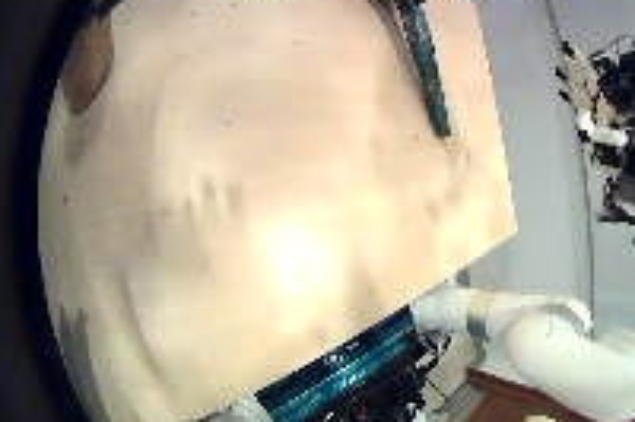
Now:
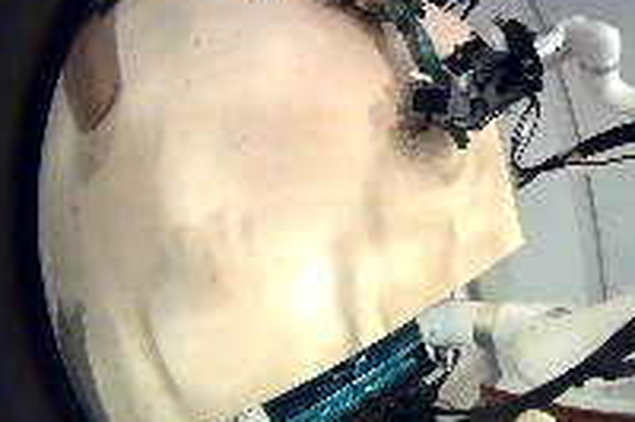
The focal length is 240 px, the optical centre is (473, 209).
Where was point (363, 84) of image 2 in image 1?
[364, 58]
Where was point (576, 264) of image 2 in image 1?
[567, 254]
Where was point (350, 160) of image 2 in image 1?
[346, 139]
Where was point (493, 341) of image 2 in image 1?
[487, 330]
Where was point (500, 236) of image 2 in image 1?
[495, 223]
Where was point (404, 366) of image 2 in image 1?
[395, 351]
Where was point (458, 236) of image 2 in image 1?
[454, 222]
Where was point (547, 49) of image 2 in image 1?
moved
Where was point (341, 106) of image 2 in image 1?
[339, 81]
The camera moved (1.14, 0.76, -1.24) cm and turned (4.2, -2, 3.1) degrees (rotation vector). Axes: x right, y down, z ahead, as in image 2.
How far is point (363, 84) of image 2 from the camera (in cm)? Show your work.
Same point in image 1: (364, 58)
Lens distortion: too large to triangulate
Depth ≈ 37.7 cm
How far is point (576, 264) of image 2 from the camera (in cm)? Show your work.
Same point in image 1: (567, 254)
Lens distortion: small
Without the rotation = (567, 254) rotated by (-4.2, 2, -3.1) degrees = (581, 268)
Parallax in x = 581 - 576 = 5 px, too small to triangulate
Depth ≈ 112.3 cm
